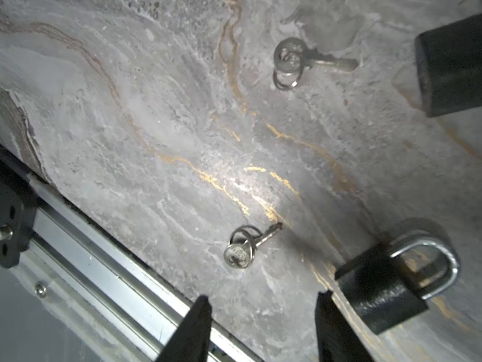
### Where along the depth axis is the black padlock near (382, 294), counting from the camera?
A) 11.2 cm
B) 28.7 cm
C) 18.0 cm
D) 7.0 cm
A)

### What does the black padlock near (382, 294) measure lengthwise?
A) 5.0 cm
B) 2.6 cm
C) 18.5 cm
D) 9.6 cm
A)

